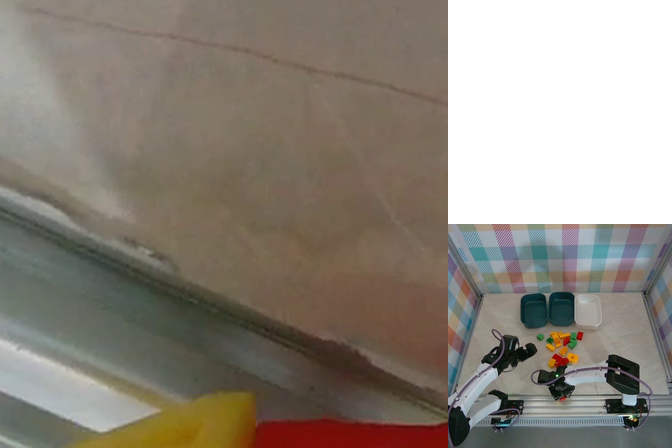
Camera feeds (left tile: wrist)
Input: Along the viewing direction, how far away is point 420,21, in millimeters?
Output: about 69 millimeters
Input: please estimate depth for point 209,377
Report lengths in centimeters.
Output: about 10.0 centimeters
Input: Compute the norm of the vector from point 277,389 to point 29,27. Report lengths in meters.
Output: about 0.050 meters
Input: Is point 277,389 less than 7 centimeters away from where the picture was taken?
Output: no
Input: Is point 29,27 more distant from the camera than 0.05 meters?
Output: yes
